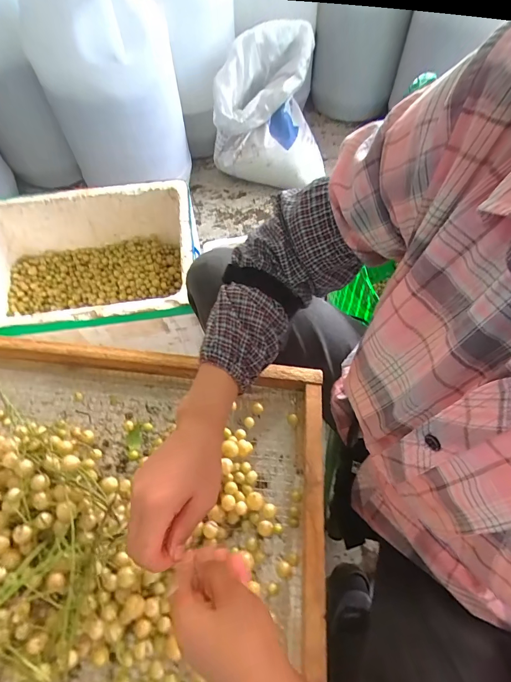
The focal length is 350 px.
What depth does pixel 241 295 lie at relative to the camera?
36.4cm

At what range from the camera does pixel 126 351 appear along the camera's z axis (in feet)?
1.654

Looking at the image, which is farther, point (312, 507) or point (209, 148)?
point (209, 148)

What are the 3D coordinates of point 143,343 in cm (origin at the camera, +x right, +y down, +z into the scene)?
(-23.8, 0.5, 75.1)

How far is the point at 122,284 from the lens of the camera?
0.865 meters

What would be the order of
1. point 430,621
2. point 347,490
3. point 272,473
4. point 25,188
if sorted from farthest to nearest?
point 25,188, point 347,490, point 272,473, point 430,621

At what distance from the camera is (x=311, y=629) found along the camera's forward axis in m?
0.344

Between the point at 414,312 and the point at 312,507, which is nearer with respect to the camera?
the point at 414,312

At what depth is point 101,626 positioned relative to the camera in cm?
35.9

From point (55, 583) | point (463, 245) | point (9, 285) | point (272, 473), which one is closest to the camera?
point (463, 245)

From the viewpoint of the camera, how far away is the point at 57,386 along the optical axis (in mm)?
554

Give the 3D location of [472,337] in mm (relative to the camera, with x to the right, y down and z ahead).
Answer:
(130, -2, 212)

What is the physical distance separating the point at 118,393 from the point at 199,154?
1100mm

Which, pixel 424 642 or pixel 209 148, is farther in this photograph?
pixel 209 148

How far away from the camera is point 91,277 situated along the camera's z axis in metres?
0.909

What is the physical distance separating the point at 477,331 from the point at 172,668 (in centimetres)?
41.6

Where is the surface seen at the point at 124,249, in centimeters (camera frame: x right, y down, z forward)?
(-33.9, -23.8, 91.8)

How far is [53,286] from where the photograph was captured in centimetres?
89.4

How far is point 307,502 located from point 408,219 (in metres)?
0.313

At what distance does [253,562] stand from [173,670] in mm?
119

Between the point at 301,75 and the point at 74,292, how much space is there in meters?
0.914

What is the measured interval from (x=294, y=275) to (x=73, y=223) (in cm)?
74.2

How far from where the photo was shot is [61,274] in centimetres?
90.8
